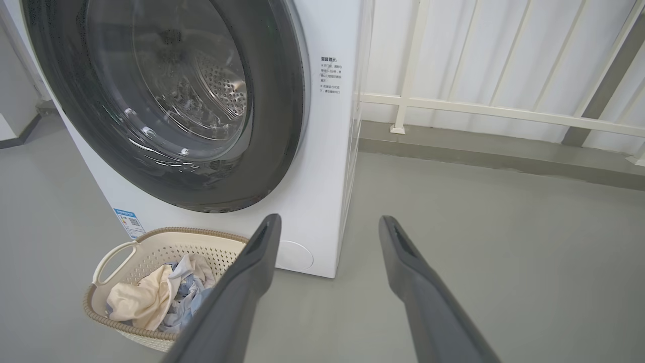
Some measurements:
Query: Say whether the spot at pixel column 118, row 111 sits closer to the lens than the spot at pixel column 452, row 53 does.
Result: yes
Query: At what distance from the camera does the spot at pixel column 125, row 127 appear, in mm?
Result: 455 mm
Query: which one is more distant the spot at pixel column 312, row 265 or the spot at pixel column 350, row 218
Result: the spot at pixel column 350, row 218
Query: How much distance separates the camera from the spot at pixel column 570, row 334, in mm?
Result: 485 mm
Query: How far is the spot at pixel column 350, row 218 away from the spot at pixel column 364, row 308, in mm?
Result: 286 mm
